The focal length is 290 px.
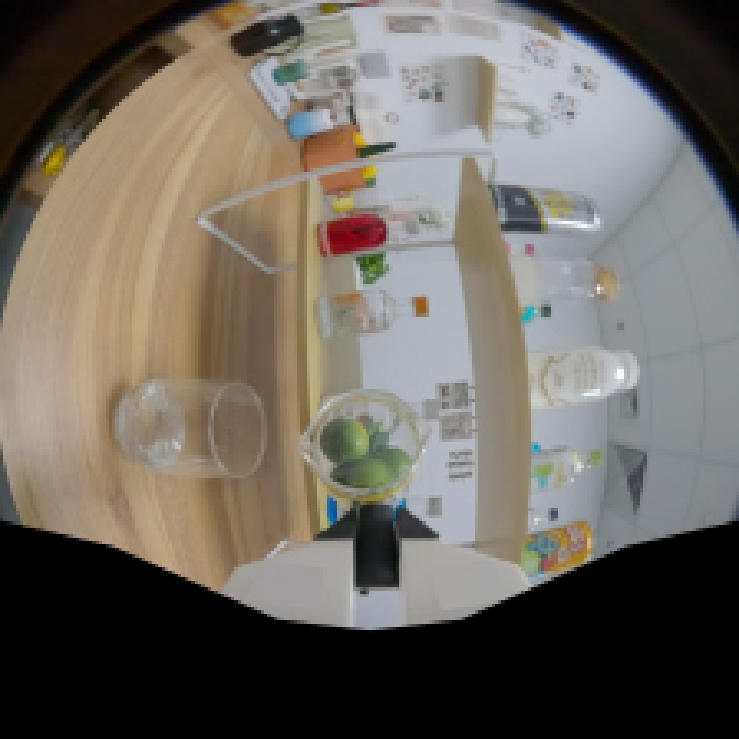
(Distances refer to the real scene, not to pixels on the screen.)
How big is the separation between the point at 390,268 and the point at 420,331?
1.814 ft

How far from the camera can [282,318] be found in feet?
1.69

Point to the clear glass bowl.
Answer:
[367, 447]

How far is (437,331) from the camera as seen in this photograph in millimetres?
2035

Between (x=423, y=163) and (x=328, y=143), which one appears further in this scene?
(x=423, y=163)

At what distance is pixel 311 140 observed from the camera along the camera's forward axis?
1.970ft

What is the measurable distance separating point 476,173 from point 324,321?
20.3cm

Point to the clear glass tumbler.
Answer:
(189, 430)

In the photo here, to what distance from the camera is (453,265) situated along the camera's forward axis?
2050mm

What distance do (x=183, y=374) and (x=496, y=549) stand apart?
14.95 inches

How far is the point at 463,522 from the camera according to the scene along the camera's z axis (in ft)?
6.16

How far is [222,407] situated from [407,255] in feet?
6.67

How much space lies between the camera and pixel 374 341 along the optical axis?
2.12 metres

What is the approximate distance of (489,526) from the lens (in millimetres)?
274

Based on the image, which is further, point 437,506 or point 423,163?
point 423,163

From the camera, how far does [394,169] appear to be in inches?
42.16

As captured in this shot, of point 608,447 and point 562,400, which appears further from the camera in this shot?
point 608,447

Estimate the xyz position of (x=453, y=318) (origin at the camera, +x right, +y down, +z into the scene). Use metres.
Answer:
(0.611, -0.388, 2.020)

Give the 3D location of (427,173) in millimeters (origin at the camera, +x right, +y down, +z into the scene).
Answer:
(268, -925, 1090)
